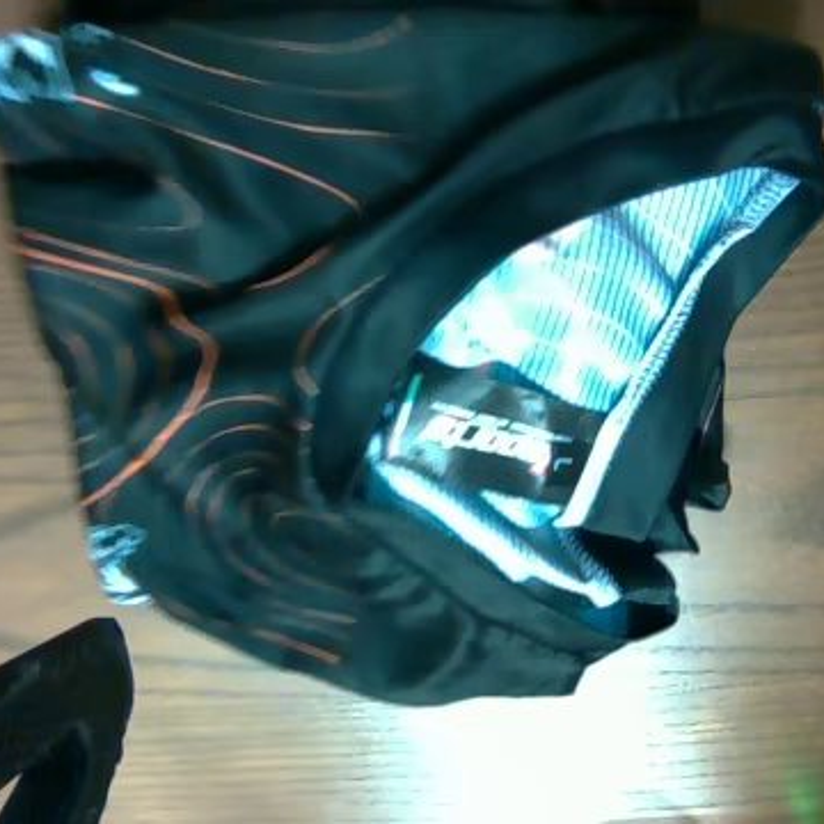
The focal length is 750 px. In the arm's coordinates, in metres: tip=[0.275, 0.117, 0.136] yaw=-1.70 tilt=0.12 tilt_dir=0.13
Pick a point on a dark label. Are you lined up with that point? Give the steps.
Dark label: pixel (481, 431)
Where the gripper would land: (506, 425)
Offset right in the picture ≈ -0.006 m
Offset up in the picture ≈ -0.002 m
Picture right, in the arm's axes = (cos(yaw), sin(yaw)) = (cos(-1.70), sin(-1.70)) = (-0.129, -0.992)
Picture up, in the arm's axes = (-sin(yaw), cos(yaw)) = (0.992, -0.129)
Move = offset right × picture right + offset up × picture up = -0.006 × (-0.129, -0.992) + (-0.002) × (0.992, -0.129) = (-0.001, 0.006) m
New position = tip + move = (0.275, 0.117) + (-0.001, 0.006) = (0.274, 0.123) m
Distance to move = √((-0.001)² + 0.006²) = 0.006 m
Lined up (within 0.02 m)? 0.006 < 0.02, so yes
